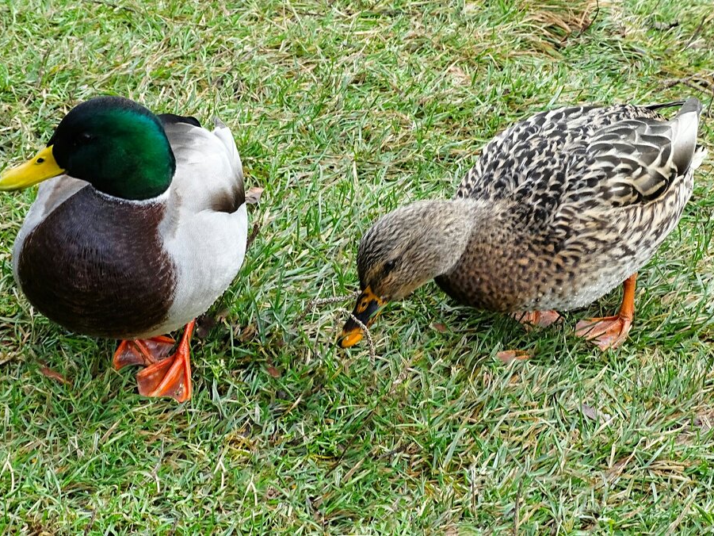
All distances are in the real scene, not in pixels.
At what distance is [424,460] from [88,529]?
1082 millimetres

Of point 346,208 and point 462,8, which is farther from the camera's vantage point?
point 462,8

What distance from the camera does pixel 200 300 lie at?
10.2ft

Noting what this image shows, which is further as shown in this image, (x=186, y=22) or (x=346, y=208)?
(x=186, y=22)

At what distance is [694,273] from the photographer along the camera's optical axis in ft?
12.8

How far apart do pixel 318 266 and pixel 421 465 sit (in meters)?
0.97

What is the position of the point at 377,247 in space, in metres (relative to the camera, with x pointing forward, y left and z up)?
(3.15, -0.07, 0.07)

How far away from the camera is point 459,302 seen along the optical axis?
11.5 ft

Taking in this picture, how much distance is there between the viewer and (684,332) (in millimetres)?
3676

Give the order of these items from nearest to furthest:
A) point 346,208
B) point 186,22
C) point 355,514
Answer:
point 355,514, point 346,208, point 186,22

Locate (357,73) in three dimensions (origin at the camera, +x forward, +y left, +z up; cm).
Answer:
(473, 0, 95)

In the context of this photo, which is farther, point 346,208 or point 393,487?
point 346,208

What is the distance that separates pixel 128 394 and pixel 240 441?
42 centimetres

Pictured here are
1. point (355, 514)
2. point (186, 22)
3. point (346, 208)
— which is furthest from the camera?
point (186, 22)

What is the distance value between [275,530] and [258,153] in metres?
1.84

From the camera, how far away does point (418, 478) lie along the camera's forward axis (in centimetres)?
320

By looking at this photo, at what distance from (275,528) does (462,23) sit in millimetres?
3059

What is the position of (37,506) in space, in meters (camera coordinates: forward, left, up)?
(2.99, 0.97, -0.73)

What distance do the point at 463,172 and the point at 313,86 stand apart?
34.5 inches

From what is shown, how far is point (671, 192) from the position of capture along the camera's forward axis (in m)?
3.61

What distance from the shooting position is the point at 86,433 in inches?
126

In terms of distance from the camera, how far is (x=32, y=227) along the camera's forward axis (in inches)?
120

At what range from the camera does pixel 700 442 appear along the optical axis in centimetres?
331
